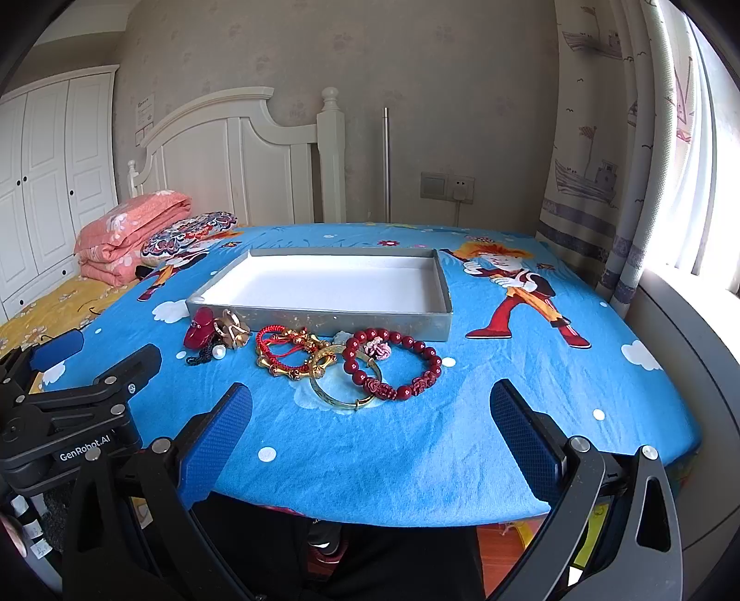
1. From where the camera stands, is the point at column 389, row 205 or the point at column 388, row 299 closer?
the point at column 388, row 299
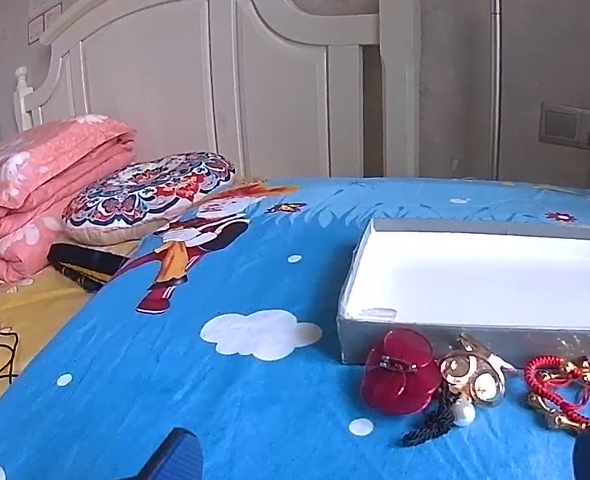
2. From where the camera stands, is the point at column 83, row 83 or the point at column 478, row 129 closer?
the point at column 478, row 129
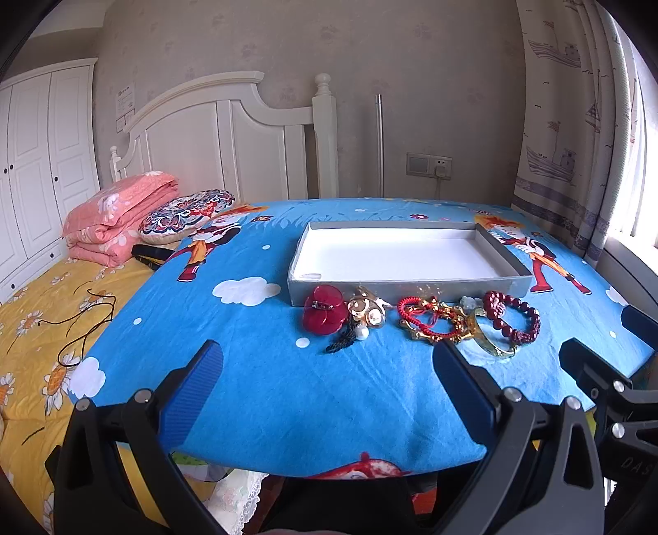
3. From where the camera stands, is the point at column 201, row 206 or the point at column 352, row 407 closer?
the point at column 352, row 407
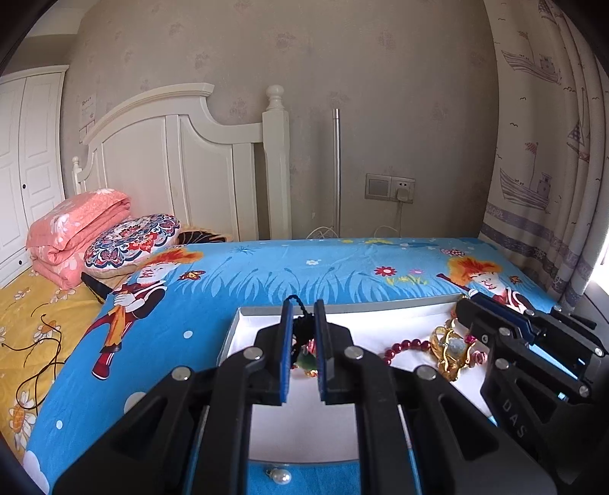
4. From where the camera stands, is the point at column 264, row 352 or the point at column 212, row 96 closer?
the point at column 264, row 352
